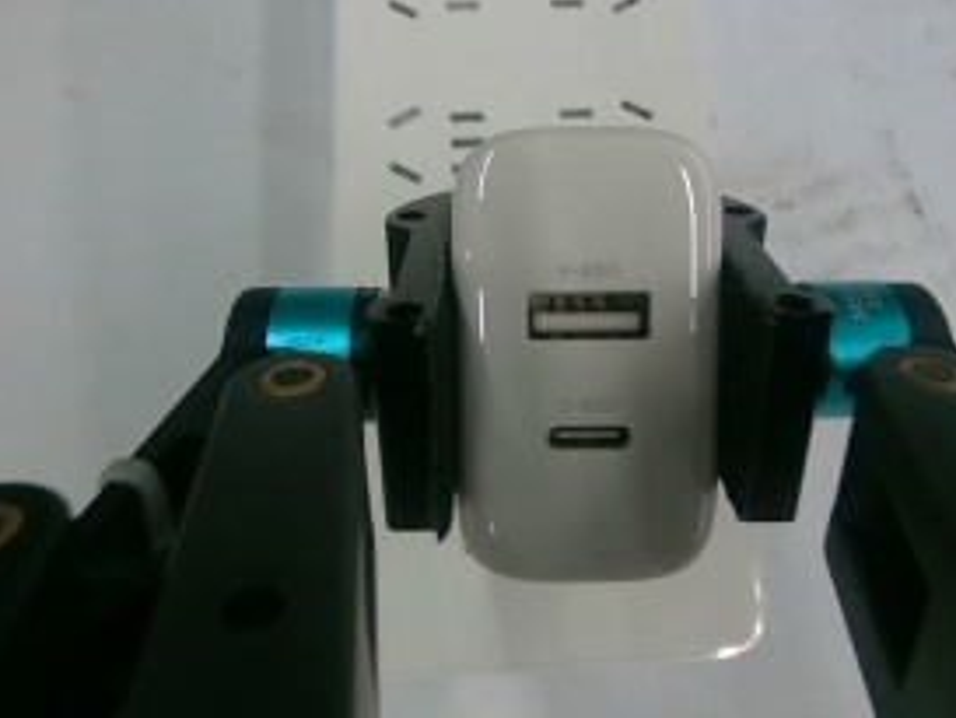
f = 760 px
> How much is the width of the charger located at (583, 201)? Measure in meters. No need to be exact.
Looks like 0.03 m.
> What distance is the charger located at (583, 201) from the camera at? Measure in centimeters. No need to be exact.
Depth: 10 cm.
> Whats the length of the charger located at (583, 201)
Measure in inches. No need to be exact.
Approximately 2 in.
